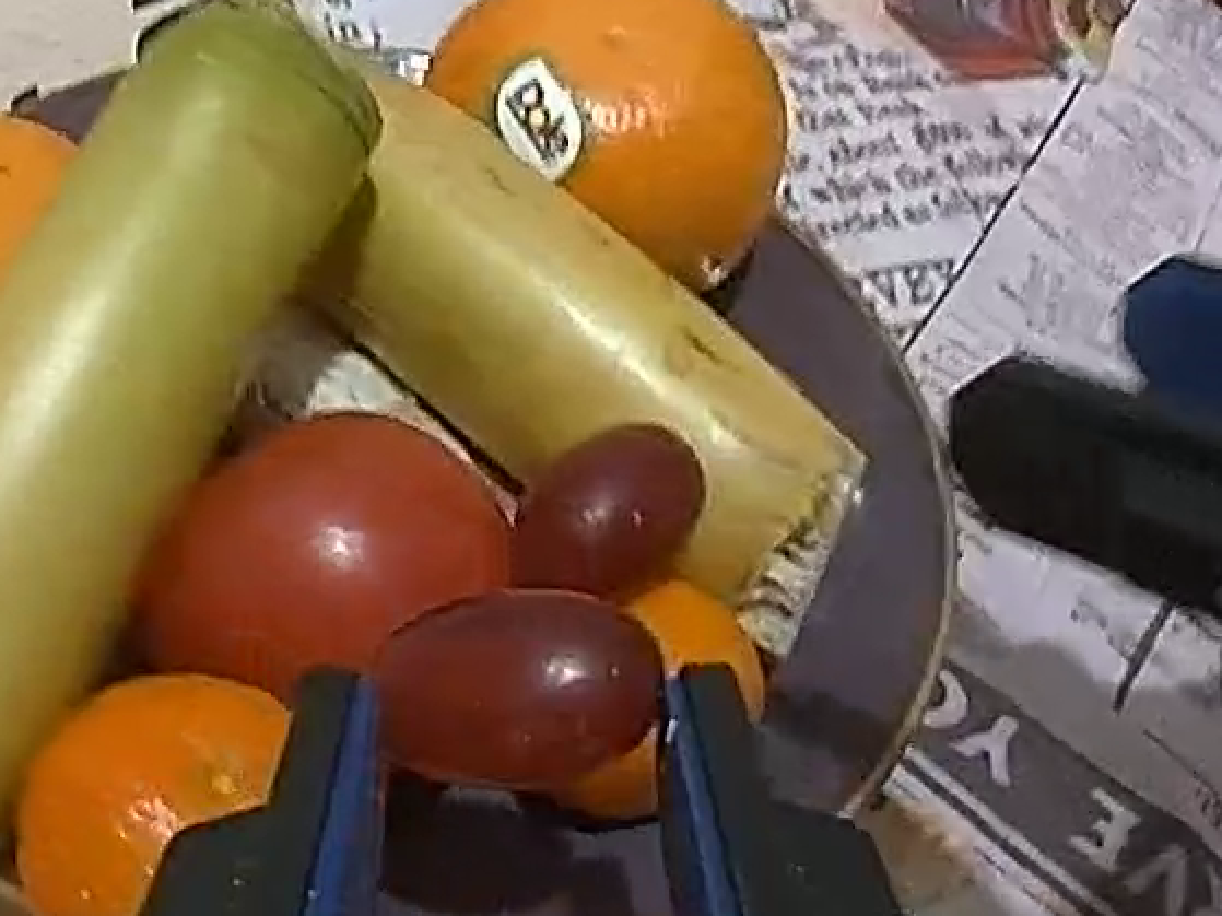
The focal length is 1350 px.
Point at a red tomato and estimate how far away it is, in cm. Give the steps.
Position in the image: (329, 530)
Edges: (147, 658), (464, 460)
Span in pixels = sqrt((464 - 147)^2 + (658 - 460)^2) = 374 px
Real span: about 4.7 cm
Distance from the camera = focal length * real span / span in pixels = 1350 * 4.7 / 374 = 17.0 cm
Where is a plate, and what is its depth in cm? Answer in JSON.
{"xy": [510, 895], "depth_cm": 16.4}
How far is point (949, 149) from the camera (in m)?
0.302
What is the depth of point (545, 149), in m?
0.215
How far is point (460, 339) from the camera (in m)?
0.191
